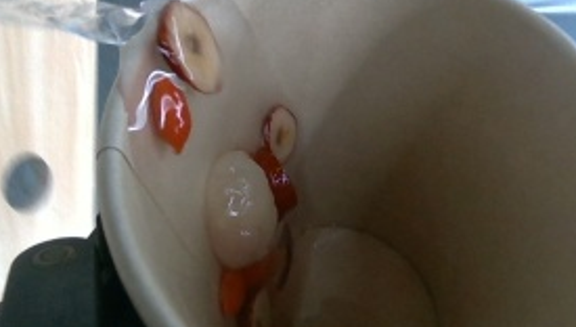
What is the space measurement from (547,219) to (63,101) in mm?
440

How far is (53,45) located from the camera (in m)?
0.412

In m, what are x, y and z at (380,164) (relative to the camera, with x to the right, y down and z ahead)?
(0.028, 0.000, 0.139)

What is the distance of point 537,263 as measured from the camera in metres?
0.085

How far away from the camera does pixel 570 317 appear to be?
2.72 inches

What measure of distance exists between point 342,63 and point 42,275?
8.0 centimetres

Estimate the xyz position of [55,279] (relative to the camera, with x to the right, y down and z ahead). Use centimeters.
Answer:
(-3.3, 1.6, 6.6)

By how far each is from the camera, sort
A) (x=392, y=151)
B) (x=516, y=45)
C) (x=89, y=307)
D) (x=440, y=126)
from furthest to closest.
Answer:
(x=392, y=151), (x=440, y=126), (x=516, y=45), (x=89, y=307)

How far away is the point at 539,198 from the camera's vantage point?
86mm

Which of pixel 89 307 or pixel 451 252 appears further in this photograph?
pixel 451 252

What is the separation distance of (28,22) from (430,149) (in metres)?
0.388

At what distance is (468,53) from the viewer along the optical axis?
9.5cm

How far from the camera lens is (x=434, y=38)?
98 millimetres

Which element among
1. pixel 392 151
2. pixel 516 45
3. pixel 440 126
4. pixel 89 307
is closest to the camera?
pixel 89 307

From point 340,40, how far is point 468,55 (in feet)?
0.096

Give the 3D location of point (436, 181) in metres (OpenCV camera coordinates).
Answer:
(0.040, 0.005, 0.123)

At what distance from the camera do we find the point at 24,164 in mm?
397

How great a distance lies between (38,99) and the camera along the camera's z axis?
40.3 cm

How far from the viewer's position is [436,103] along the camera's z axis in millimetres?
109

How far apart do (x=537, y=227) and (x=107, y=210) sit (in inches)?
2.99

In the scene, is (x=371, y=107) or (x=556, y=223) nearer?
(x=556, y=223)

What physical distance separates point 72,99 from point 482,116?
429mm
